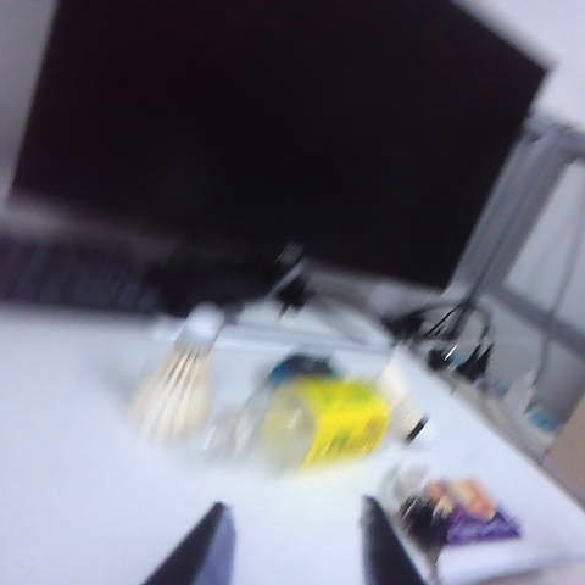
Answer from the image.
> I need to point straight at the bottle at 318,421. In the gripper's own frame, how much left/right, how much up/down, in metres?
0.018 m to the left and 0.201 m down
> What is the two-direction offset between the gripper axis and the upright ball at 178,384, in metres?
0.121 m to the left and 0.175 m down
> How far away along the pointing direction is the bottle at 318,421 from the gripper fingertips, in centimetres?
24.7 cm
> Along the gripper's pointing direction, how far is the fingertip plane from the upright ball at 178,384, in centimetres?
25.7 cm
